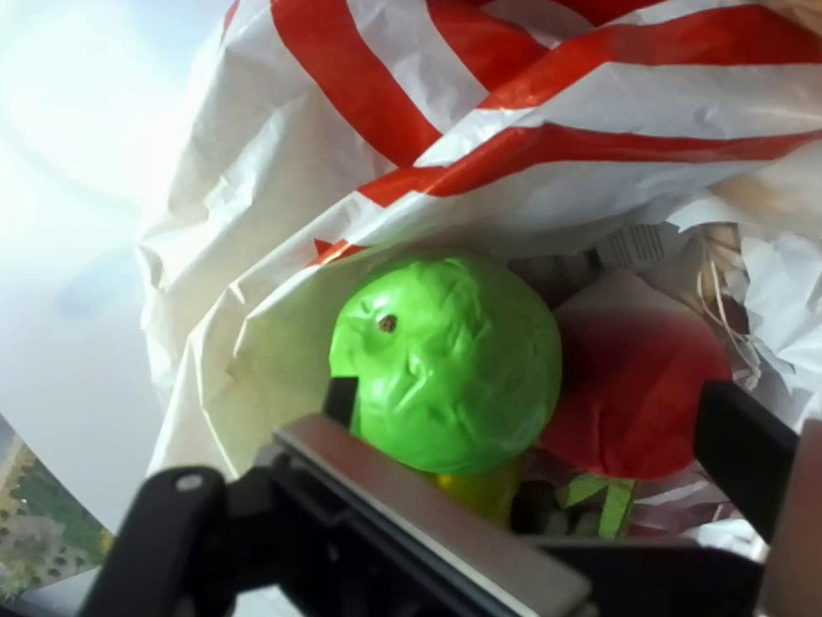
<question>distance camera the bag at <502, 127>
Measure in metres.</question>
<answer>0.168</answer>
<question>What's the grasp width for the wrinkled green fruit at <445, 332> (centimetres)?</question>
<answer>7.4</answer>
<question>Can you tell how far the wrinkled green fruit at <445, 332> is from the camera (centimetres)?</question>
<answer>18.3</answer>
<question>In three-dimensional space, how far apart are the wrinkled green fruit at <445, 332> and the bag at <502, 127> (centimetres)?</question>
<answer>5.9</answer>
